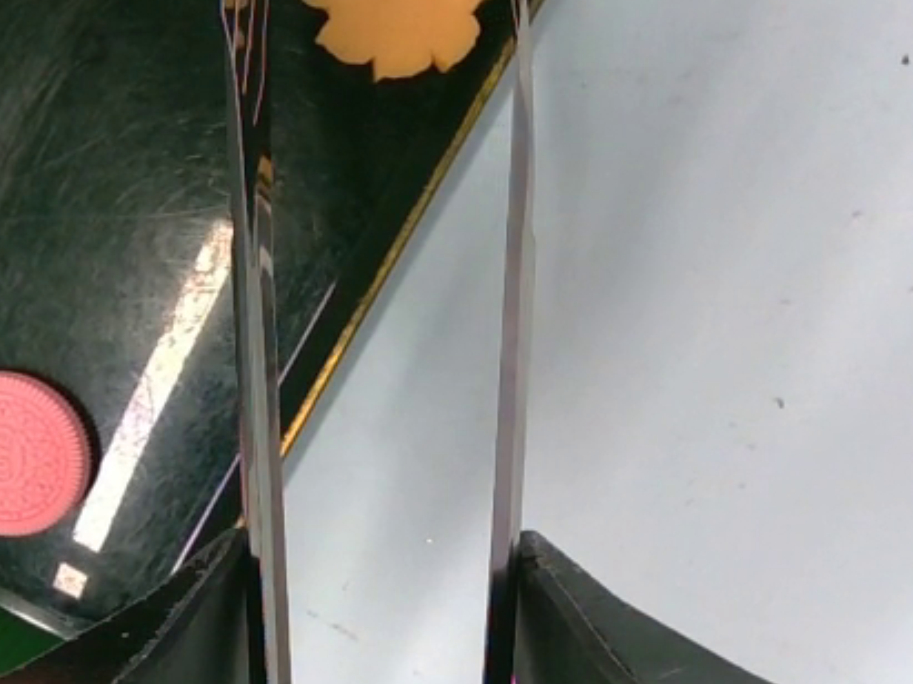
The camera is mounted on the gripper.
- If the end effector travels 12 cm straight along where it's pointed, does it stop short of the pink cookie?
[A] No
[B] Yes
- A
- how far is the pink cookie off the gripper centerline, left or right?
[A] left 10 cm
[B] right 10 cm
- A
